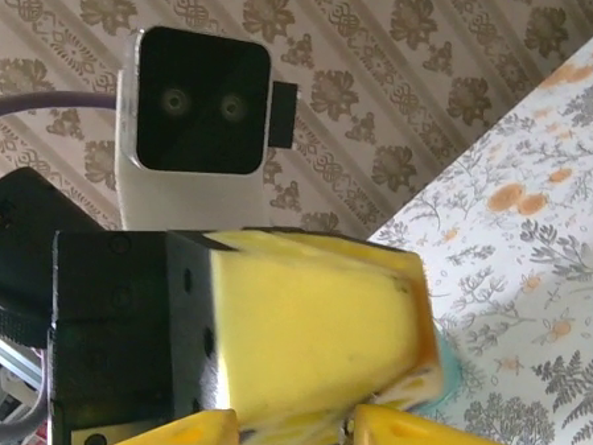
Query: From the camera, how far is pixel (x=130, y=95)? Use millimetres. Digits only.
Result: 150
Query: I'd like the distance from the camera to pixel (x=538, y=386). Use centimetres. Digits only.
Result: 34.9
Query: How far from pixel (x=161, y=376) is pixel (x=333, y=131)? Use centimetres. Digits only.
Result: 60.5
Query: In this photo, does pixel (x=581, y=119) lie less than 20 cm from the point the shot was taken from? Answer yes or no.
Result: no
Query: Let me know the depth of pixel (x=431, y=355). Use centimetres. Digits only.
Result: 8.6
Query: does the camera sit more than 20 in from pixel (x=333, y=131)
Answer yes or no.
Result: yes
